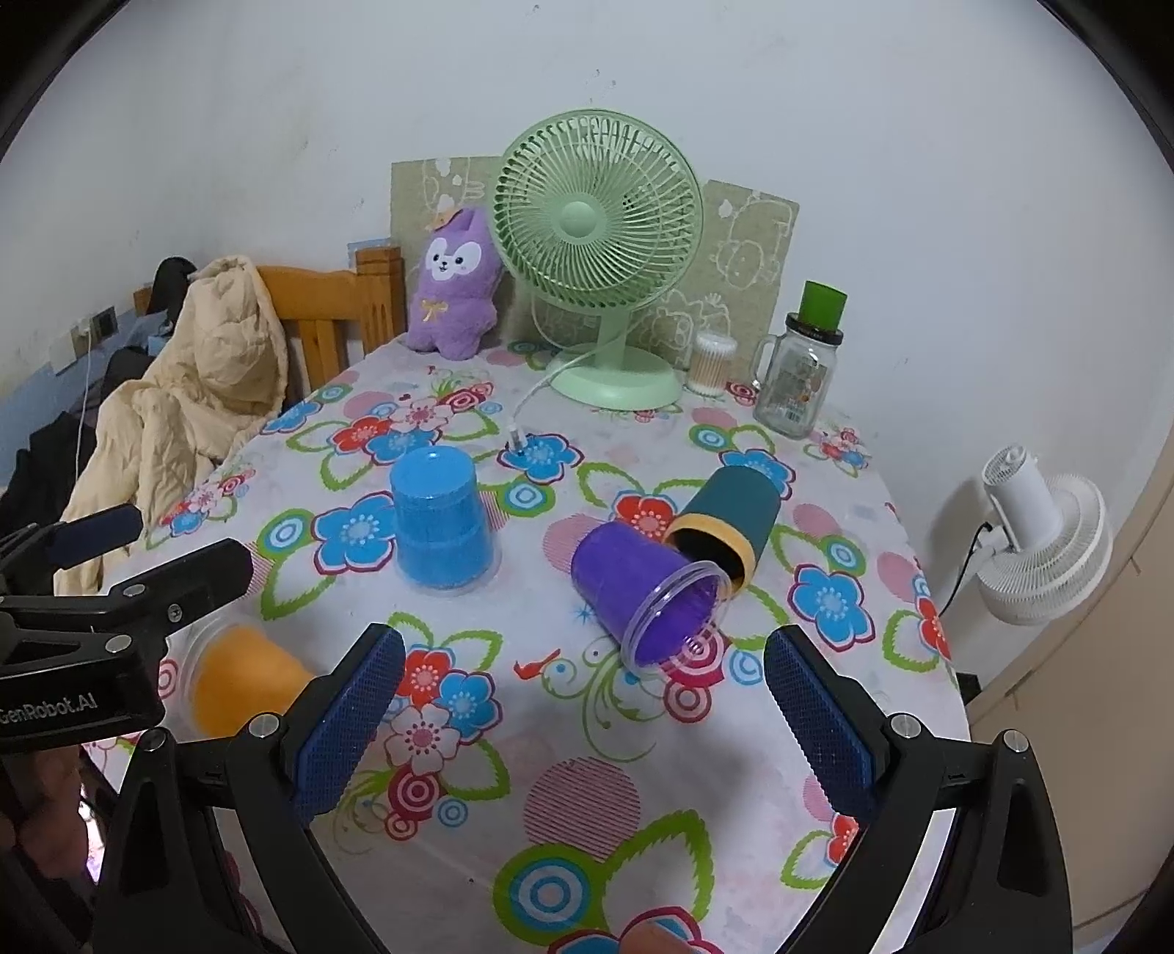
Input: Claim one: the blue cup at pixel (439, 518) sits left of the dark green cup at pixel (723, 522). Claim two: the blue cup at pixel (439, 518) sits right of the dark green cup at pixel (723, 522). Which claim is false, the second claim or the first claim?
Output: the second claim
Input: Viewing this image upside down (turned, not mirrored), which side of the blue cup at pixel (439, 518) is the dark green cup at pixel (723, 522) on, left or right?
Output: left
